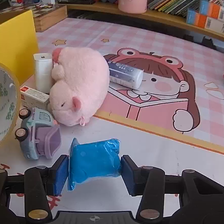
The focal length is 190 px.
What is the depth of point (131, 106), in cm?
27.5
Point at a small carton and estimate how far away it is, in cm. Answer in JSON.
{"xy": [33, 96], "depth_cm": 24.9}
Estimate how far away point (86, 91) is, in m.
0.221
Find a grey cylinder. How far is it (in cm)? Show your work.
Location: (125, 74)
Edges: (120, 85), (127, 65)
Apparent size = sqrt((127 - 120)^2 + (85 - 65)^2) = 21 px
Actual size ≈ 3.3 cm
Depth = focal length * actual size / apparent size = 190 * 3.3 / 21 = 29.9 cm
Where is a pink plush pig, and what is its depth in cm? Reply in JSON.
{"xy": [78, 87], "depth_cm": 22.0}
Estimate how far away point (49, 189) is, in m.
0.091
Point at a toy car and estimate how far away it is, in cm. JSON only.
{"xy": [38, 133], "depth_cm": 19.6}
